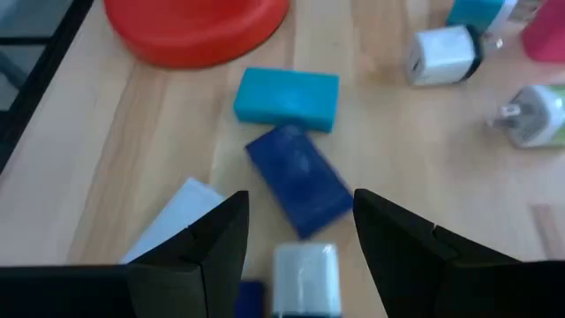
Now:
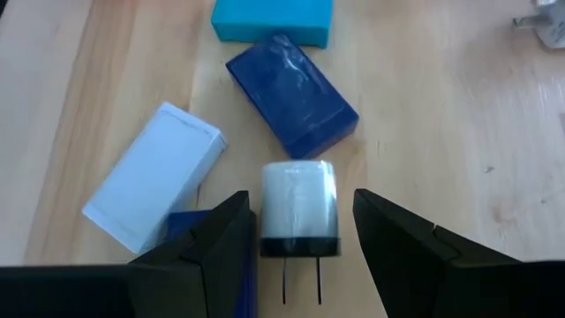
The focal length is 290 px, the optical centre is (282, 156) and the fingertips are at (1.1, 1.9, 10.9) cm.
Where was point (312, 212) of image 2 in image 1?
[317, 291]
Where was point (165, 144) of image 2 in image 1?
[188, 217]
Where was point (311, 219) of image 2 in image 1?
[315, 297]
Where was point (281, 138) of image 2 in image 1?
[290, 217]
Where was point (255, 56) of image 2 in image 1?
[270, 142]
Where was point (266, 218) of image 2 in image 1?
[276, 295]
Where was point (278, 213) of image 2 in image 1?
[287, 290]
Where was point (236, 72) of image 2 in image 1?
[253, 155]
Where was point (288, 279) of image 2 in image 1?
out of view
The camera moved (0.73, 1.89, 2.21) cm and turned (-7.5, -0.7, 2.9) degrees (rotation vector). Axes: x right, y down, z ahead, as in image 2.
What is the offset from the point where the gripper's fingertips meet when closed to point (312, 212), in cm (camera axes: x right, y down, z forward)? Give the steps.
Match in image 1: (317, 291)
Lens distortion: small
With the camera's turn undone = (317, 291) rotated by (7.5, 0.7, -2.9) degrees = (324, 246)
Shift in y = 246 − 212 = 34 px
Pixels from centre = 246 − 156 = 90 px
Depth = (focal length × move down − pixels from centre × move ahead) / shift = (290 × 1.89 − 90 × 2.21) / 34 = (548.1 − 198.9) / 34 = 349.2 / 34 = 10.3 cm
Right of the camera = (x − centre x) × depth / focal length = (312 − 282) × 10.3 / 290 = 1.1 cm
Down from the camera = (y − centre y) × depth / focal length = (212 − 156) × 10.3 / 290 = 2.0 cm
From the fingertips = (right, down, depth) − fingertips = (1.1, 2.0, 10.3) − (1.1, 1.9, 10.9) = (0.0, 0.1, -0.6) cm
Between the fingers? yes
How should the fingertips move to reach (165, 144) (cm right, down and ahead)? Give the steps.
Match in image 1: (188, 217)
Lens distortion: small
With the camera's turn undone = (188, 217) rotated by (7.5, 0.7, -2.9) degrees = (196, 183)
Shift in y = 183 − 144 = 39 px
Pixels from centre = 183 − 156 = 27 px
Depth = (focal length × move down − pixels from centre × move ahead) / shift = (290 × 1.89 − 27 × 2.21) / 39 = (548.1 − 59.67) / 39 = 488.43 / 39 = 12.5 cm
Right of the camera = (x − centre x) × depth / focal length = (165 − 282) × 12.5 / 290 = -5.0 cm
Down from the camera = (y − centre y) × depth / focal length = (144 − 156) × 12.5 / 290 = -0.5 cm
From the fingertips = (right, down, depth) − fingertips = (-5.0, -0.5, 12.5) − (1.1, 1.9, 10.9) = (-6.1, -2.4, 1.6) cm
Between the fingers? no
